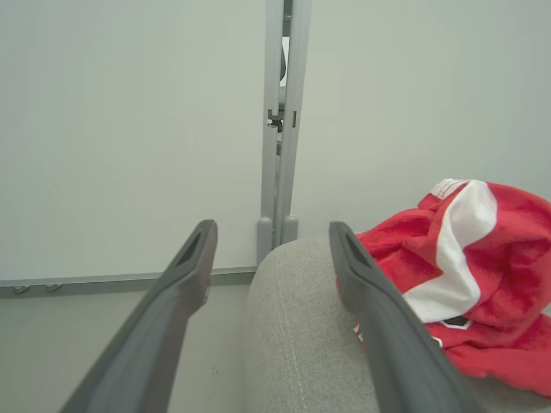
**Question:** Compute the norm of the vector from the clothing located at 487,276 to the seat located at 293,338. No need to be exact.
**Answer:** 18 cm

**Question:** Where along the depth axis is the spot at pixel 73,257, counting from the camera? No need to be exact.
**Answer:** 65 cm

**Question:** Say the depth of the spot at pixel 93,95. No need to be exact.
**Answer:** 51 cm

**Question:** Can you tell how far the clothing located at 487,276 is from the camera? No need to be exact.
**Answer:** 20 cm

